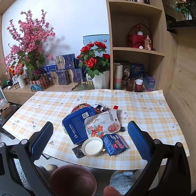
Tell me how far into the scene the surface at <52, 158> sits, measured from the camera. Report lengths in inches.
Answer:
27.7 inches
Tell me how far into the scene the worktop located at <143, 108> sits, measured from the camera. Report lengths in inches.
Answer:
22.4 inches
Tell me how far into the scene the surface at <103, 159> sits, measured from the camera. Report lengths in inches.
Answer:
12.6 inches
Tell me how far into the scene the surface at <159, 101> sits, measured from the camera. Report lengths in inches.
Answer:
24.5 inches
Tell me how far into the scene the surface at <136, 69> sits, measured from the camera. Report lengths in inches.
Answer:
34.9 inches
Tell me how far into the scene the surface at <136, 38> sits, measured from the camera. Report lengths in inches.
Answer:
25.6 inches
